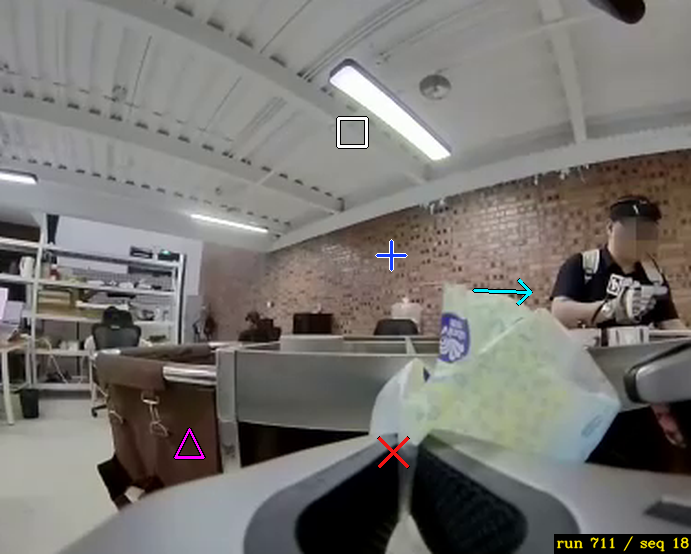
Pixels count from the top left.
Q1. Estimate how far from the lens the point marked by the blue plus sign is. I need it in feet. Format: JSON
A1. {"result_ft": 10.2}

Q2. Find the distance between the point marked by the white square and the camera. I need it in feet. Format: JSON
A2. {"result_ft": 7.5}

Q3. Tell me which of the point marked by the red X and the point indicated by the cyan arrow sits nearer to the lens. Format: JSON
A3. {"result": "point marked by the red X"}

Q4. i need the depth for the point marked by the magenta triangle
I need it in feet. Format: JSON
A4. {"result_ft": 1.0}

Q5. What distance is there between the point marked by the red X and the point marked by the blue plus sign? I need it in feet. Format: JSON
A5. {"result_ft": 10.1}

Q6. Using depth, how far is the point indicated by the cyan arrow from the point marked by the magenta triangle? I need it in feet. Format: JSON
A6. {"result_ft": 8.2}

